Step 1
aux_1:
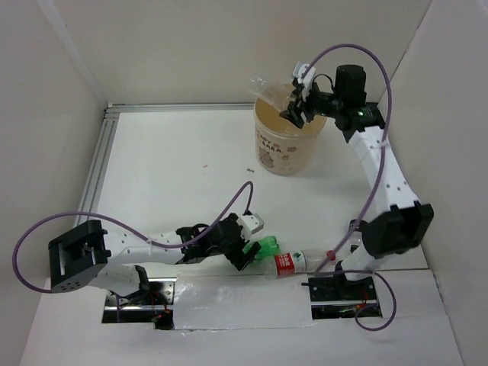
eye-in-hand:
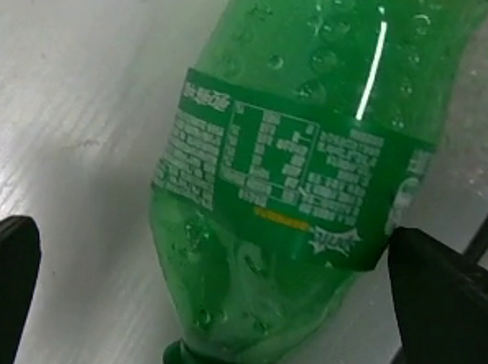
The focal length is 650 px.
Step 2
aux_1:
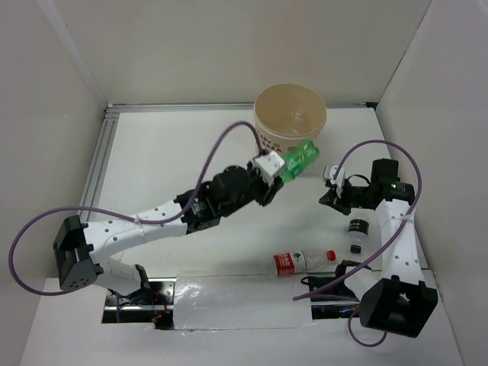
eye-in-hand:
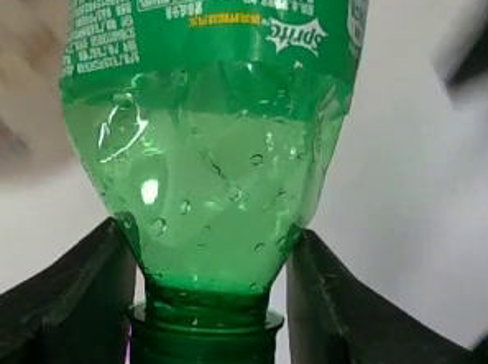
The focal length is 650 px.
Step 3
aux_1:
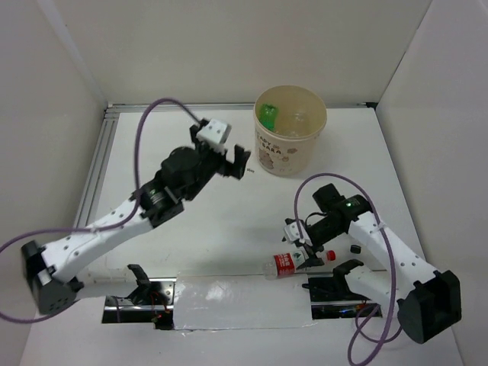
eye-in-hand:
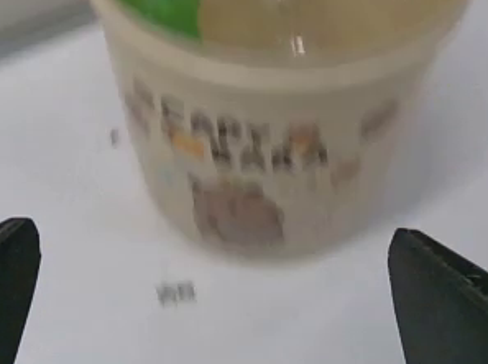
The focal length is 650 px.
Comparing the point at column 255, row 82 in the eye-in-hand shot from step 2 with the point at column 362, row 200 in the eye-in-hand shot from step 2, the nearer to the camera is the point at column 255, row 82 in the eye-in-hand shot from step 2.
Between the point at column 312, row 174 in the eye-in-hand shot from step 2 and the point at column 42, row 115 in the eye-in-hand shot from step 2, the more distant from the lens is the point at column 42, row 115 in the eye-in-hand shot from step 2.
